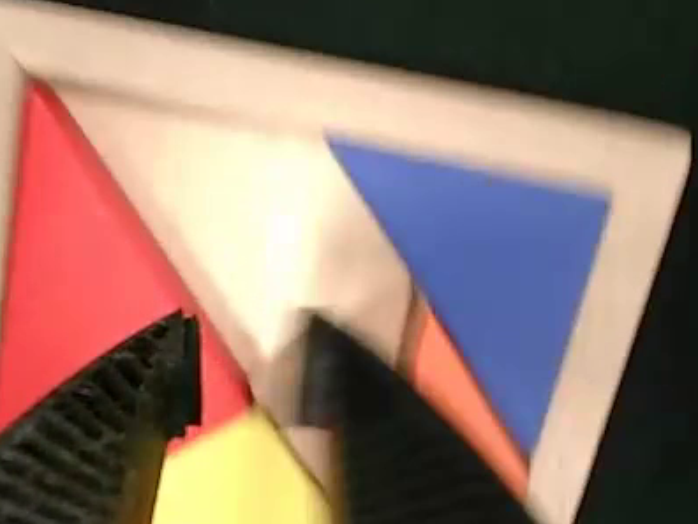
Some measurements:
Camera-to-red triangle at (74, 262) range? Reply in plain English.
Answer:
The camera is 0.15 m from the red triangle at (74, 262).
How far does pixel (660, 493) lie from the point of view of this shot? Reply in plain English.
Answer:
Roughly 0.17 m from the viewpoint.
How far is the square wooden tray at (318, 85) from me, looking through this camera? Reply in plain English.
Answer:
That's 0.15 m.
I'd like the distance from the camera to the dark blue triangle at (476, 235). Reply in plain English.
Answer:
Close to 0.15 m.
